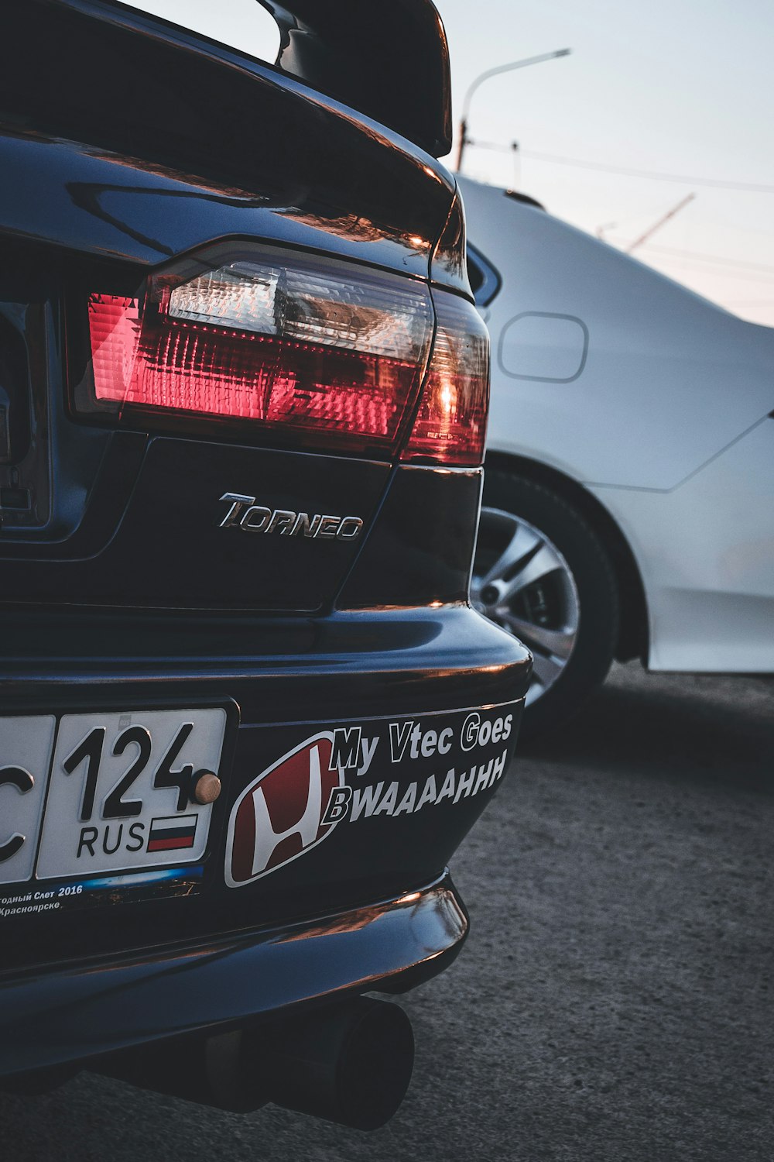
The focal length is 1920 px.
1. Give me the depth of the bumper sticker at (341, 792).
1.37 metres
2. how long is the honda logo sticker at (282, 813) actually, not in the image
0.13 metres
